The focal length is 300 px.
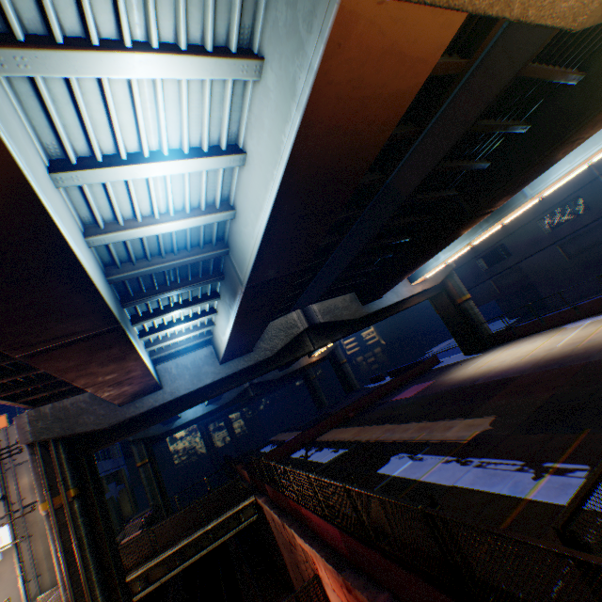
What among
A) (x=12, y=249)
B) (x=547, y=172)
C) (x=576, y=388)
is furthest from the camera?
(x=547, y=172)

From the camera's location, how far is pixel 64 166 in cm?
484

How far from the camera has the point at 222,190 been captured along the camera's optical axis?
285 inches

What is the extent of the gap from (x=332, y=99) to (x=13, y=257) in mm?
4919

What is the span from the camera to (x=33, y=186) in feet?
11.1

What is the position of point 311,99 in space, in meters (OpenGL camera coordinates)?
(0.15, 2.71, -4.04)

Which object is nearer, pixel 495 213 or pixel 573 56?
pixel 573 56

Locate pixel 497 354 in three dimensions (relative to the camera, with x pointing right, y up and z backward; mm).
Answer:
(14569, -3948, -22359)

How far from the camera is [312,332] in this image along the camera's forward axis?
73.2 feet

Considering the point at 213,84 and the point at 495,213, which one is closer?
the point at 213,84

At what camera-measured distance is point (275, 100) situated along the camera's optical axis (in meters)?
4.64

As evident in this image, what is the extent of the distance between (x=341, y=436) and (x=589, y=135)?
20.1 metres

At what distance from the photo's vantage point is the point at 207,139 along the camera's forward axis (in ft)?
18.5

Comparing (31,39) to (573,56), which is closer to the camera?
(31,39)

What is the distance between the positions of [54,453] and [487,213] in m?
23.9

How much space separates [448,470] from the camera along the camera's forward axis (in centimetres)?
954

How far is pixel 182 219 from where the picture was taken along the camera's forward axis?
7105 millimetres

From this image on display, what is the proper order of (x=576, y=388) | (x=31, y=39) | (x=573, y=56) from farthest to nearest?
(x=576, y=388) → (x=573, y=56) → (x=31, y=39)

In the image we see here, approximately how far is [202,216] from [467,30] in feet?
23.2

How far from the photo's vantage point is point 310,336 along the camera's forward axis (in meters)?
22.1

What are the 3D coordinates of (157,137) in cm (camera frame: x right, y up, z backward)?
(-252, 287, -529)

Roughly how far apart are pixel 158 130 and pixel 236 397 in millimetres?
42495

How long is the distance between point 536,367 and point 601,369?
396 centimetres
